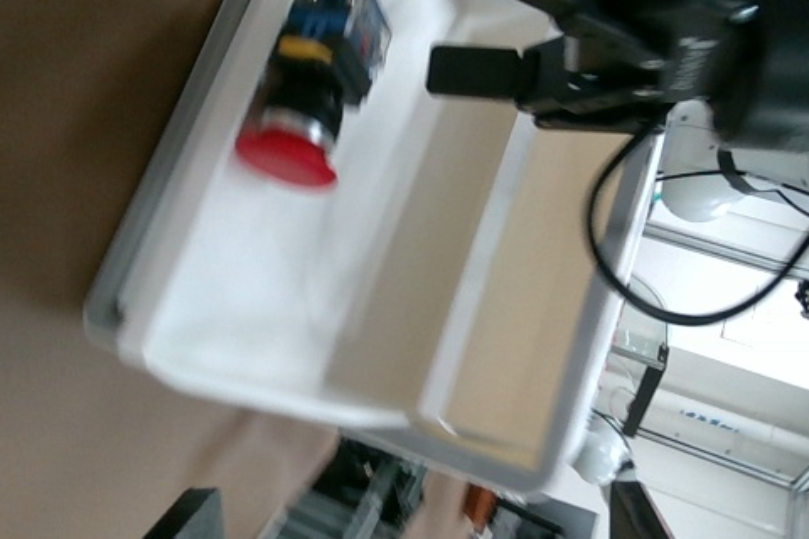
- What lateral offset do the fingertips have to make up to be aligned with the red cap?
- left 2.3 inches
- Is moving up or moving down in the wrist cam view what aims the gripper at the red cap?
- up
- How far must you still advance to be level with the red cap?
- 3.4 inches
